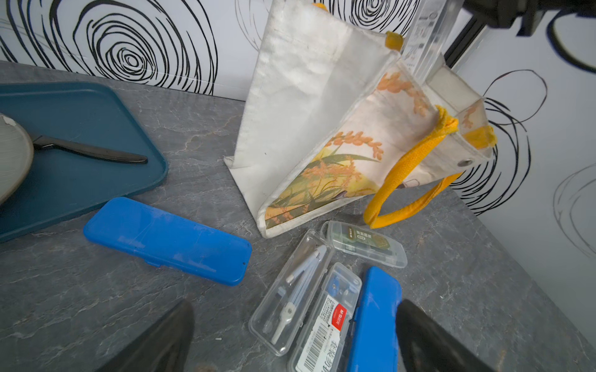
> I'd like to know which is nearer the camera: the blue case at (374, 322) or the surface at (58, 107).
the blue case at (374, 322)
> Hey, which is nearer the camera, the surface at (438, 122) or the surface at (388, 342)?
the surface at (438, 122)
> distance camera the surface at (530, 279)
about 432 millimetres
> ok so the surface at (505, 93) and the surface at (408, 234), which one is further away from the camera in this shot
the surface at (505, 93)
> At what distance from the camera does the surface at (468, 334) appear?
about 295 millimetres
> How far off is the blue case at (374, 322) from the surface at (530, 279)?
about 443 millimetres
